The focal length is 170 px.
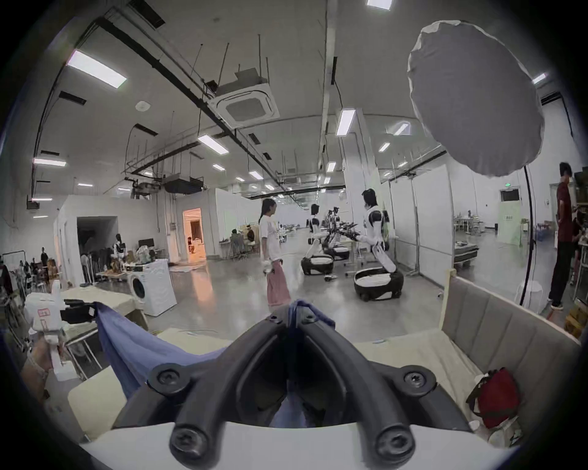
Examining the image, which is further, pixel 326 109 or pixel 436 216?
pixel 326 109

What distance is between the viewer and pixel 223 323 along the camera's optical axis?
2039 mm

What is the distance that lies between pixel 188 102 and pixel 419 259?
22.949 feet

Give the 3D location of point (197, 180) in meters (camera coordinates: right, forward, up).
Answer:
(-4.111, 6.410, 2.328)

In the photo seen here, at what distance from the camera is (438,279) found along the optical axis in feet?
6.767

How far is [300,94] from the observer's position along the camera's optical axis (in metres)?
4.180

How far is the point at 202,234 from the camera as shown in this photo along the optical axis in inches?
274.75

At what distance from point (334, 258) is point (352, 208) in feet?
6.345

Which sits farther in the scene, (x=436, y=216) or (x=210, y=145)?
(x=210, y=145)

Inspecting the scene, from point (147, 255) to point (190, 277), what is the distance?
8.532ft

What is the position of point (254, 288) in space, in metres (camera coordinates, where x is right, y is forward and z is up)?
(-0.812, 3.426, -1.094)

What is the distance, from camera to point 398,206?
3311mm

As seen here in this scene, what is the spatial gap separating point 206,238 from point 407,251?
7.257 m

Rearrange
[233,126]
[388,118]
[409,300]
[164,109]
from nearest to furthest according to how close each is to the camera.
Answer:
[409,300] < [233,126] < [164,109] < [388,118]

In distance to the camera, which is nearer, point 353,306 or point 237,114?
point 353,306

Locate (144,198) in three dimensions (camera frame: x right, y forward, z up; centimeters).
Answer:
(-667.6, 573.4, 163.9)

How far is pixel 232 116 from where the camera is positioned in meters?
2.579

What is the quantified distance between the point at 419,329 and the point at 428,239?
1645 mm

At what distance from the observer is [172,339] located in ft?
3.032

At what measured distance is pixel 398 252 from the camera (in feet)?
11.416

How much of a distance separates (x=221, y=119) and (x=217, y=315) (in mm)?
4212

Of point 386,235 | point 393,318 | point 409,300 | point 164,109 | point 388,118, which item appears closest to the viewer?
point 393,318

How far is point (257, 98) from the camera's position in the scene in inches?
87.46
